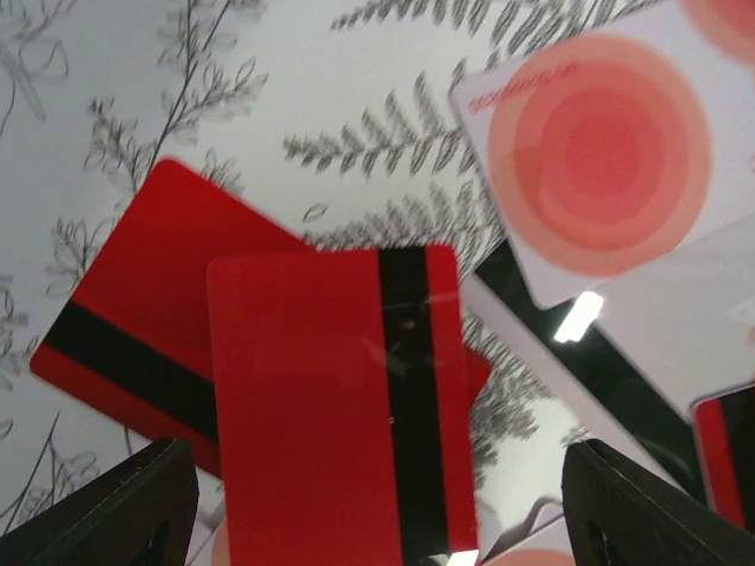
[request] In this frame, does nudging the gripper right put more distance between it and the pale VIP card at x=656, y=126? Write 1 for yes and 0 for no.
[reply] 0
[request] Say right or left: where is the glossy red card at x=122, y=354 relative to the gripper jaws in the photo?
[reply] left
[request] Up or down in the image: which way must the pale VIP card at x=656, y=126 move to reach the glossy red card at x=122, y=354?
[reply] down
